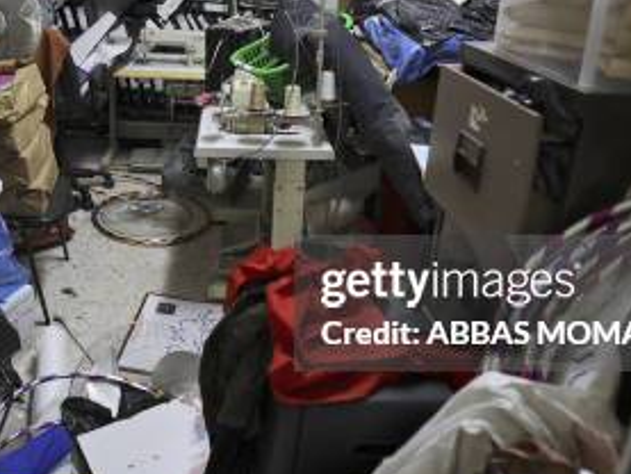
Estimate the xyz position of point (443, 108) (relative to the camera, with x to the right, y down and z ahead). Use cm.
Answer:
(24, -26, 131)

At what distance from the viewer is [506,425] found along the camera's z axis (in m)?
0.79

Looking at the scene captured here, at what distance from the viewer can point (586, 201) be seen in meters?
1.00

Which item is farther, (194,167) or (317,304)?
(194,167)

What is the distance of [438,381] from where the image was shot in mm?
1160

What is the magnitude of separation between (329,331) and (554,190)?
0.42m

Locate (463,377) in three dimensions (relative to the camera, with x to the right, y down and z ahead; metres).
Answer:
(0.23, 0.22, 1.18)

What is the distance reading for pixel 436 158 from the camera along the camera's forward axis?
1.35 meters

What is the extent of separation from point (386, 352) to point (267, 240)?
4.95 ft

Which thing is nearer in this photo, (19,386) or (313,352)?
(313,352)

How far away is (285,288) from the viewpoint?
1.23m

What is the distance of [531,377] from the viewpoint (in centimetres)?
93

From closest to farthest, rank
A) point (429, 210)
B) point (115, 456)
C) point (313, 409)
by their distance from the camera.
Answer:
point (313, 409) → point (115, 456) → point (429, 210)

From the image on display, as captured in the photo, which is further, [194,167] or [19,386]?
[194,167]

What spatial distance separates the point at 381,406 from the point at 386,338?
0.40ft

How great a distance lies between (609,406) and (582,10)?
0.55 meters

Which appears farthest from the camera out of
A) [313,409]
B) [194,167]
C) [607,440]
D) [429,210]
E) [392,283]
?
[194,167]

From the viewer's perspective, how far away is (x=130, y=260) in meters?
2.73

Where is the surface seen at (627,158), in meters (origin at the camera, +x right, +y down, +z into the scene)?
(0.41, -0.12, 0.98)

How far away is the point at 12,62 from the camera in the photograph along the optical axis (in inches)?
94.4

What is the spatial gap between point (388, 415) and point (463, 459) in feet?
1.05

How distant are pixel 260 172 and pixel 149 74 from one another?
860 mm

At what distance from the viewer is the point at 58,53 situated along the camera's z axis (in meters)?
2.74
